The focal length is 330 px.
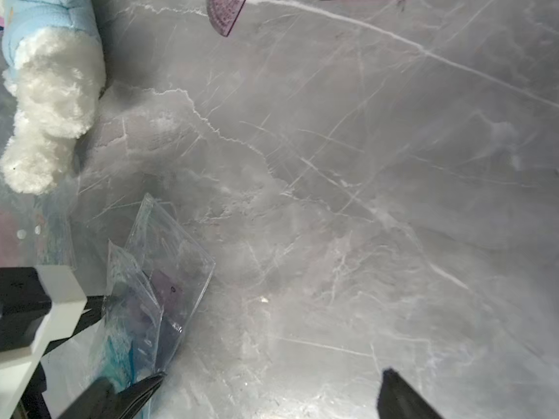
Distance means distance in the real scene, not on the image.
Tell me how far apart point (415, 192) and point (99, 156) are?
0.349 metres

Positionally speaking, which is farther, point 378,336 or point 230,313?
point 230,313

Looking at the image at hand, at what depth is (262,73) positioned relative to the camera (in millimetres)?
275

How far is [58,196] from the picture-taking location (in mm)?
418

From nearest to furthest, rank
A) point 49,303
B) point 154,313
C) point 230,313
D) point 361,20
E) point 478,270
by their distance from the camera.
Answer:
point 49,303, point 478,270, point 361,20, point 230,313, point 154,313

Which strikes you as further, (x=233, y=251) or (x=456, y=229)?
(x=233, y=251)

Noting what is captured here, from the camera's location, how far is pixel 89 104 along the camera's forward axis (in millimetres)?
280

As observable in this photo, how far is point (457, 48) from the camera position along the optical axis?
209 millimetres

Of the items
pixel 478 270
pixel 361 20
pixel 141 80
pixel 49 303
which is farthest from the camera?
pixel 141 80

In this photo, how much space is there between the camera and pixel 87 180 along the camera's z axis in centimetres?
38.8

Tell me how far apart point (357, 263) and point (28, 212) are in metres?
0.493

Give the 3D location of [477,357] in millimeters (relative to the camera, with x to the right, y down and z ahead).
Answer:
(102, 73, 189)

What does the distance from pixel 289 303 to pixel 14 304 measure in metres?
0.168

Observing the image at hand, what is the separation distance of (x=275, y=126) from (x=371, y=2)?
101mm

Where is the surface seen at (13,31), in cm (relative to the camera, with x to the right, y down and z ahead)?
(-28.5, -17.8, 31.7)

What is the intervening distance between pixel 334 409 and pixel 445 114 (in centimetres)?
18.4

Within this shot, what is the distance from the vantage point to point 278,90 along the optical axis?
265 millimetres

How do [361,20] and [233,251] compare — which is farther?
[233,251]

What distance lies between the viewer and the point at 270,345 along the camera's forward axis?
246mm

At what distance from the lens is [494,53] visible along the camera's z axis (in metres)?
0.200

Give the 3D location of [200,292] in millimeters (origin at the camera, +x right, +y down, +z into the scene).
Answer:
(-70, 67, 282)

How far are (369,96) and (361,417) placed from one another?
0.628 ft

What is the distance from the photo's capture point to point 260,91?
27.4 cm
